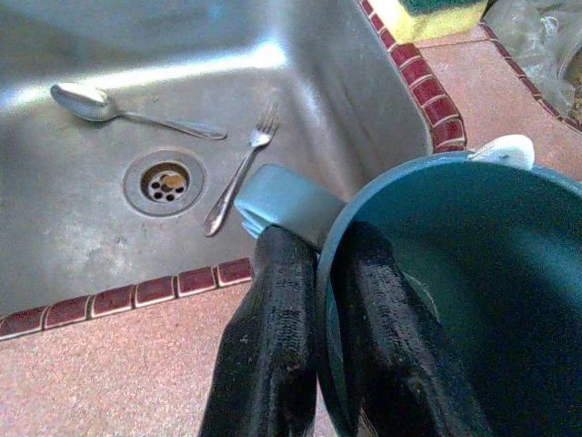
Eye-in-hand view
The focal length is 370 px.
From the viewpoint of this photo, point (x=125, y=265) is 13.4 inches away.
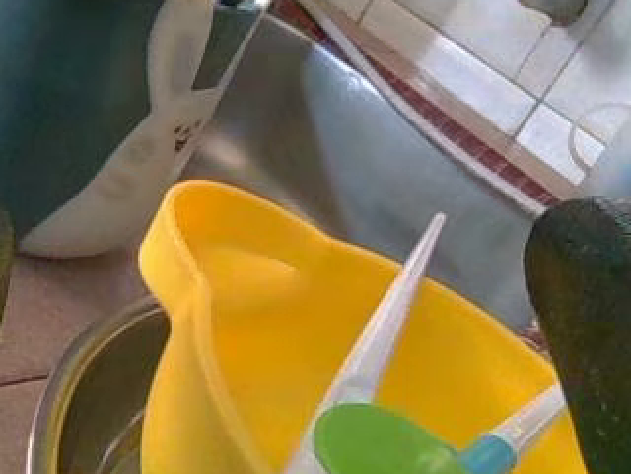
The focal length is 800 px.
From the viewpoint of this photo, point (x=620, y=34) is 23.8 inches away.
